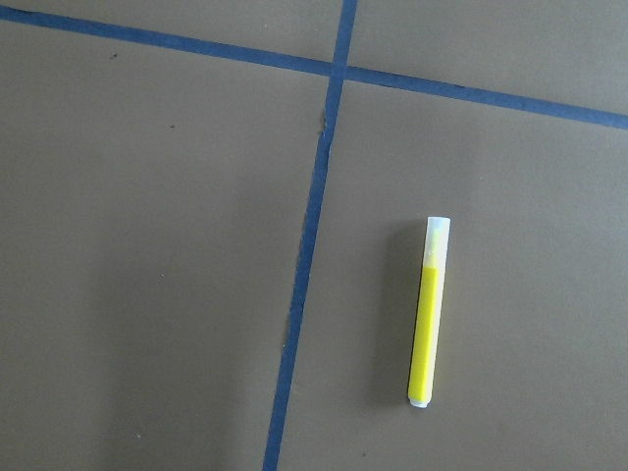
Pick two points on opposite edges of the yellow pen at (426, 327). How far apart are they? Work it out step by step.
Physical size ≈ 13.3 cm
Edge pixels: (418, 406), (438, 217)
Apparent size = √((438 − 418)² + (406 − 217)²) = 190 px
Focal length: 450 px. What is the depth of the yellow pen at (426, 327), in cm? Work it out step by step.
Depth = focal length × physical size / apparent size = 450 × 13.3 / 190 = 31.5 cm
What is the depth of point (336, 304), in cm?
32.7
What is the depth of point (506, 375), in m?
0.33
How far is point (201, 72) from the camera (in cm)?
32.7
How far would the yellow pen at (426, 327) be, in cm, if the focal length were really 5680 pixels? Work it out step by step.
Depth = focal length × physical size / apparent size = 5680 × 13.3 / 190 = 397.6 cm
